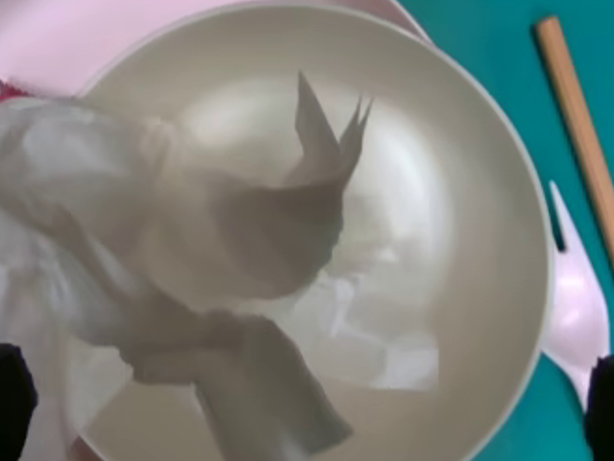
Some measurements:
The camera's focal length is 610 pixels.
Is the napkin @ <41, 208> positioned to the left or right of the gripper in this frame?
Left.
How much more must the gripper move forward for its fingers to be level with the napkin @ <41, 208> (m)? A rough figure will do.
0.04 metres.
